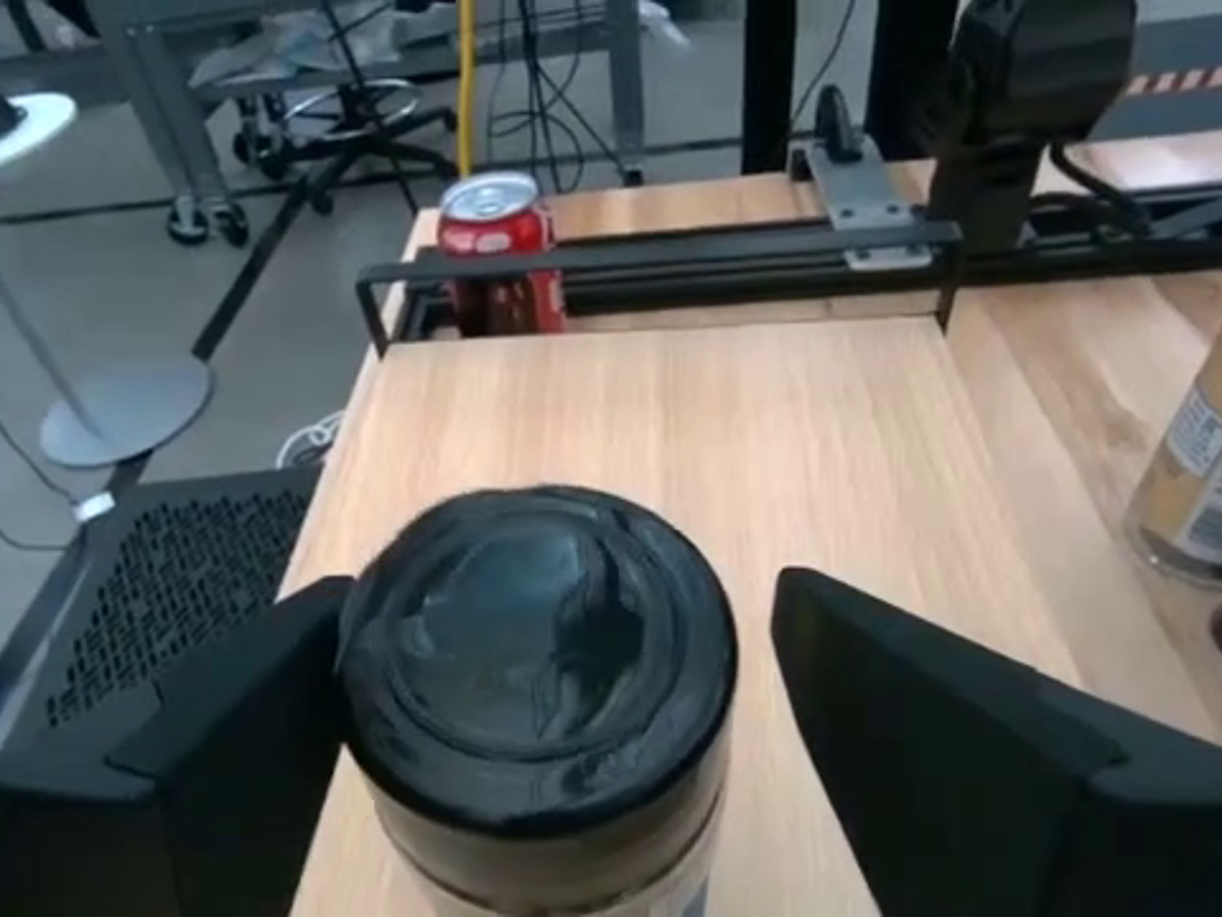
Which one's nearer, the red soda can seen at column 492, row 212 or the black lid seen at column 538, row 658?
The black lid.
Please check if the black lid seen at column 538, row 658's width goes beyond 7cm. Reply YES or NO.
NO.
